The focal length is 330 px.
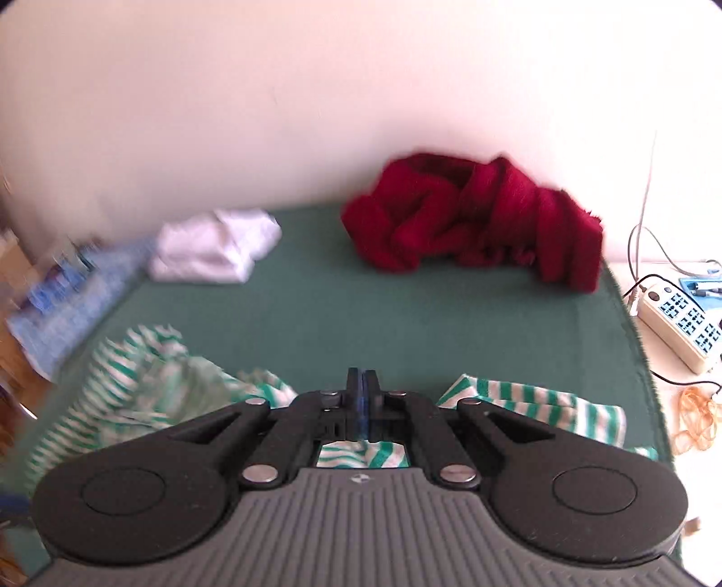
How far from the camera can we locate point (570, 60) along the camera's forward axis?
342 millimetres

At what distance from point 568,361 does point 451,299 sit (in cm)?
13.9

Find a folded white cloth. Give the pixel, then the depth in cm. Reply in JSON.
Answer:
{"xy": [217, 249], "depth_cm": 47.2}

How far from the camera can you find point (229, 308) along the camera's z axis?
0.41m

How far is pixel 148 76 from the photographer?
51.2cm

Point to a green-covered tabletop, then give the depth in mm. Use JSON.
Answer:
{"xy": [406, 316], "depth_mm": 340}

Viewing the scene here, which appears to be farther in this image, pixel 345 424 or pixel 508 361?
pixel 508 361

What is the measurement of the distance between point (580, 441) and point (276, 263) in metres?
0.46

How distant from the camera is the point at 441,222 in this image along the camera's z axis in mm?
383

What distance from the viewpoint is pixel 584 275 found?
281 mm

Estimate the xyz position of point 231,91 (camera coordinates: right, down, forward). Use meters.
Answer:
(-0.248, -0.386, 0.523)

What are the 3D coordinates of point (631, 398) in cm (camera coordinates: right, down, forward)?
(22.4, 8.6, 20.2)

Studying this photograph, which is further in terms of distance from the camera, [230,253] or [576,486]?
[230,253]

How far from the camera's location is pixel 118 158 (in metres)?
0.68

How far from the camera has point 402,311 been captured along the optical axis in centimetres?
34.9

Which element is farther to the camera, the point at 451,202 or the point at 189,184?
the point at 189,184

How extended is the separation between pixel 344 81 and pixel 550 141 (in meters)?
0.35

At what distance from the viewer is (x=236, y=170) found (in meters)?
0.64

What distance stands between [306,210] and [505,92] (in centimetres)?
40.7

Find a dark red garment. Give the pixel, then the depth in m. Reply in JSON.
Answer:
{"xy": [474, 217], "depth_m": 0.344}
